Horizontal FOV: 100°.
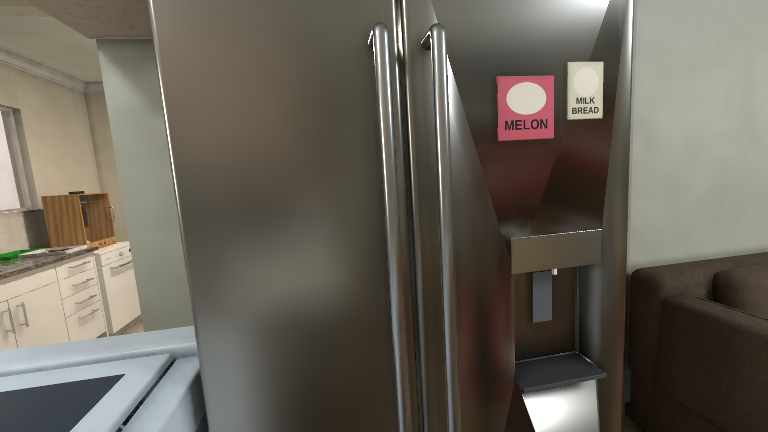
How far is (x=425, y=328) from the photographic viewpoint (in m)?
0.65

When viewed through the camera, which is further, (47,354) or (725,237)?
(725,237)

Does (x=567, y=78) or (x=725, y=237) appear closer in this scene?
(x=567, y=78)

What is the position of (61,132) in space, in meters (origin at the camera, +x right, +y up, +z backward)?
(-3.287, 0.851, -3.296)

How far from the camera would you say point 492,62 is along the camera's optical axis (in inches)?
24.02

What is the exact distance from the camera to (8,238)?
266.1cm

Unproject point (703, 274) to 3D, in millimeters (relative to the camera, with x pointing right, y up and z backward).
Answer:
(1472, -270, -1490)

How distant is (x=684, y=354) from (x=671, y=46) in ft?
4.62

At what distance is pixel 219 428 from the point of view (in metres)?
0.60

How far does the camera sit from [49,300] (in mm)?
2331

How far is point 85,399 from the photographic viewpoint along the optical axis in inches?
21.62

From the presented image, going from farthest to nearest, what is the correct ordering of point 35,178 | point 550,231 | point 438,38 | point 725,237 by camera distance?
1. point 35,178
2. point 725,237
3. point 550,231
4. point 438,38

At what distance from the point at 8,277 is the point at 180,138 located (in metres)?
2.60

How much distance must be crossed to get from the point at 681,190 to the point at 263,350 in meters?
2.06

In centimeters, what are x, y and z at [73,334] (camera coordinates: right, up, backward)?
(-241.4, -92.1, -251.5)

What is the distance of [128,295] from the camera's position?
10.349 ft

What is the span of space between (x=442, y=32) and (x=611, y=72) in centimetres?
39.0

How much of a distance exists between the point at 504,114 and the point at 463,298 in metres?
0.37

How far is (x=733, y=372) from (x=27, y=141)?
4.98 metres

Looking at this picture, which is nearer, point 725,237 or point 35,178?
point 725,237

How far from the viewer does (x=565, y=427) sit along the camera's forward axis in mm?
734

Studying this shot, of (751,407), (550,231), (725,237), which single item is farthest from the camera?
(725,237)

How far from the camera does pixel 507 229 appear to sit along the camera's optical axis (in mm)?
654
